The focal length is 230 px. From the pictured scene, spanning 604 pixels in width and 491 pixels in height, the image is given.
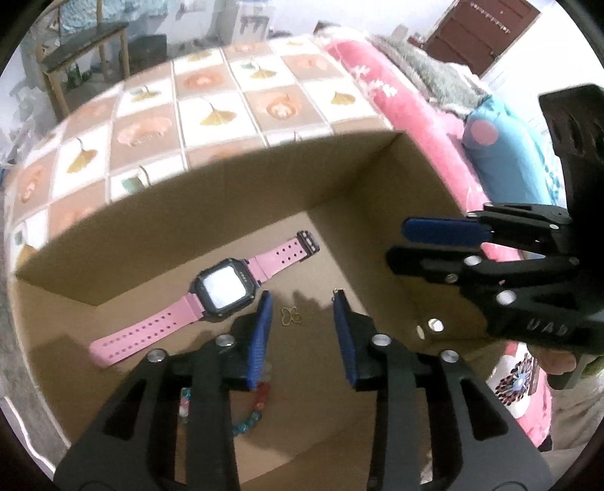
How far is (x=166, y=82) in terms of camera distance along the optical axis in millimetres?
253

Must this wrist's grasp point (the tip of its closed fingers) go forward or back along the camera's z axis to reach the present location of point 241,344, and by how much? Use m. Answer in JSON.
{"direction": "back", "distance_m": 0.053}

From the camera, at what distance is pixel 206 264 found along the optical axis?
0.19 metres

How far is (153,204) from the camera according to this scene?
0.11m

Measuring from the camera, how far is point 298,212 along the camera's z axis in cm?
23.4

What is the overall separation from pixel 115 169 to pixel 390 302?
1.125ft

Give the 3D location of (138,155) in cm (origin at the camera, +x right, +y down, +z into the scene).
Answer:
(-18.8, -9.8, 20.2)

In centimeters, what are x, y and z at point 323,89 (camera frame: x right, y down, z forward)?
(3.4, -25.4, 32.8)

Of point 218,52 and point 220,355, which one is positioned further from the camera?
point 218,52

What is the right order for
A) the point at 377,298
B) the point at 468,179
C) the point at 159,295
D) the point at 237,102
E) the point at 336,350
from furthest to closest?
the point at 468,179 → the point at 237,102 → the point at 377,298 → the point at 336,350 → the point at 159,295

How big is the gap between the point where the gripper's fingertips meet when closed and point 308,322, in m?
0.09

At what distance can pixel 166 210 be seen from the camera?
11.8 cm

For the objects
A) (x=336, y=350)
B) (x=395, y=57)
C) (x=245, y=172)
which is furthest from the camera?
(x=395, y=57)

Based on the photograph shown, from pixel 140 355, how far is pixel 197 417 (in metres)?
0.16

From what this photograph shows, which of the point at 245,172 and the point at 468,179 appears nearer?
the point at 245,172

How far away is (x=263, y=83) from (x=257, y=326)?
0.35 metres

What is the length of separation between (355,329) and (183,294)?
0.509 feet

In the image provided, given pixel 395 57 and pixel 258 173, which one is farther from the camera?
pixel 395 57

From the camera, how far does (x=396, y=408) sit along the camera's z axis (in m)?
0.04

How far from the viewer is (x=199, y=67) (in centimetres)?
28.0

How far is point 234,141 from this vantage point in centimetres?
24.5

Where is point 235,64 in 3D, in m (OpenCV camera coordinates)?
(-0.116, -0.301, 0.300)

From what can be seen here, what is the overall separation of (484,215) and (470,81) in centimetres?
124.3

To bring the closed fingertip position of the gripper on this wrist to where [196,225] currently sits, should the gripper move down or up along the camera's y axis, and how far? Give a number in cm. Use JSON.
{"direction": "up", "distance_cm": 4.6}

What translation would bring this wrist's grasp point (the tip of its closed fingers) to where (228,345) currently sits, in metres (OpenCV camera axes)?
(-0.027, 0.003, -0.055)

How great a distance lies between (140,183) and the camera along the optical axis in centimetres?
19.3

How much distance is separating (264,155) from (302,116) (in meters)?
0.21
